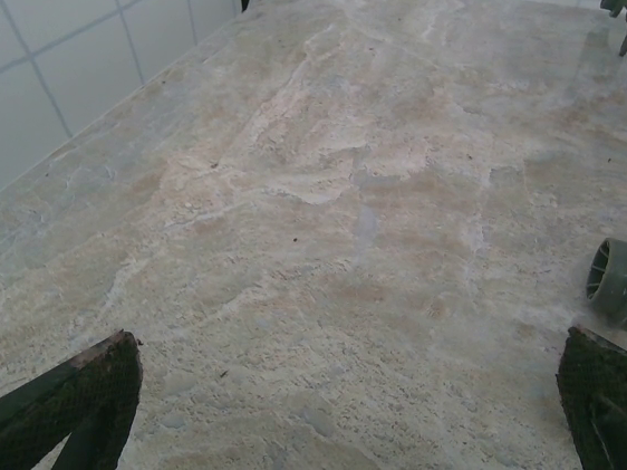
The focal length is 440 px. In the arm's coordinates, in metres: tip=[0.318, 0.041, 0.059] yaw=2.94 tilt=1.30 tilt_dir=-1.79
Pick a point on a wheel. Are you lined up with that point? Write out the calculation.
Wheel: pixel (619, 280)
Spot straight below the gripper: (343, 446)
Error right in the picture ≈ 0.098 m
Error up in the picture ≈ 0.046 m
Picture right, in the arm's axes = (cos(yaw), sin(yaw)) = (cos(2.94), sin(2.94)) = (-0.980, 0.200)
Picture up, in the arm's axes = (-sin(yaw), cos(yaw)) = (-0.200, -0.980)
Move = error right * picture right + error up * picture up = 0.098 * (-0.980, 0.200) + 0.046 * (-0.200, -0.980) = (-0.105, -0.025) m
New position = tip + move = (0.318, 0.041) + (-0.105, -0.025) = (0.213, 0.016) m
Length of the move = sqrt((-0.105)^2 + (-0.025)^2) = 0.108 m
Lined up (within 0.02 m)? 0.108 >= 0.02, so no
